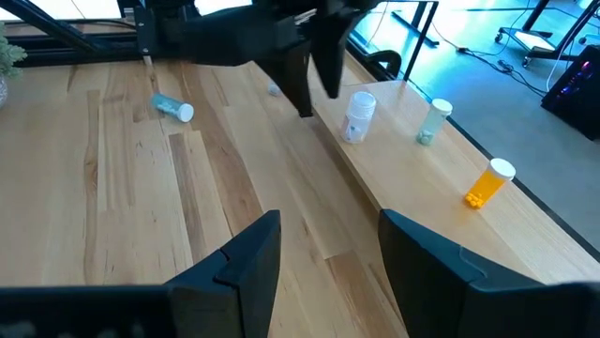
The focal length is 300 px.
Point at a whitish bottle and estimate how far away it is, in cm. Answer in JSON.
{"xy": [357, 118], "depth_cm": 38.1}
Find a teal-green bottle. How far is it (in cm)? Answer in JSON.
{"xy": [432, 122], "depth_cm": 40.3}
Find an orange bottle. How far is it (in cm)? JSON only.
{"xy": [488, 184], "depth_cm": 32.9}
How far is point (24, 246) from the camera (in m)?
0.300
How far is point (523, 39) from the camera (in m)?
3.201
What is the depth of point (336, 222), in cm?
37.4
